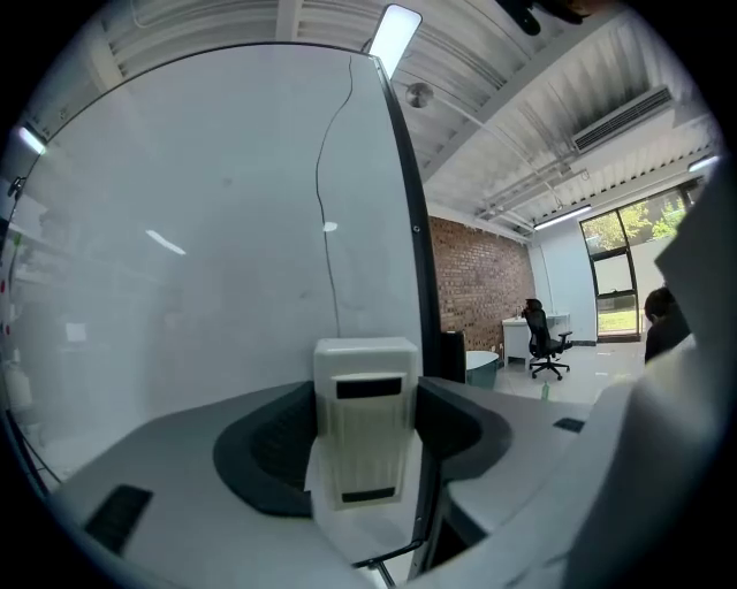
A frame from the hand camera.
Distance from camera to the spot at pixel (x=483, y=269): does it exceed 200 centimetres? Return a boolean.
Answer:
true
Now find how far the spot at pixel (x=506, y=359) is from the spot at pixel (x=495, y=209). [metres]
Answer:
2.847 metres
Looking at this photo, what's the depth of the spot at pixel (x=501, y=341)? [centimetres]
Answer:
277.1 centimetres
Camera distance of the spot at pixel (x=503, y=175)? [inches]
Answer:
79.1 inches
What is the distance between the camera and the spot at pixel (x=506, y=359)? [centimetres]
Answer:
270.5 centimetres
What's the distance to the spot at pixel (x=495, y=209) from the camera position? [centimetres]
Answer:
264.7 centimetres
